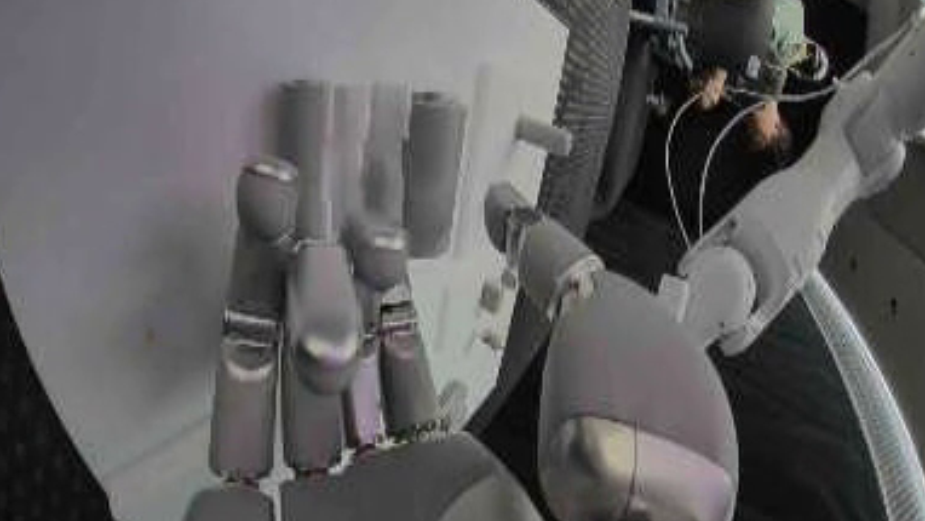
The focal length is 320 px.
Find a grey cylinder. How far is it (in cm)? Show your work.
Location: (434, 146)
Edge pixels: (405, 172), (458, 178)
Apparent size = sqrt((458 - 405)**2 + (178 - 172)**2) = 53 px
Real size ~ 2.4 cm
Distance from the camera = focal length * real size / apparent size = 320 * 2.4 / 53 = 14.5 cm
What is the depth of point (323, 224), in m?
0.116
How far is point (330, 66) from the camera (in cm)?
11.3
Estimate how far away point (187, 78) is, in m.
0.075
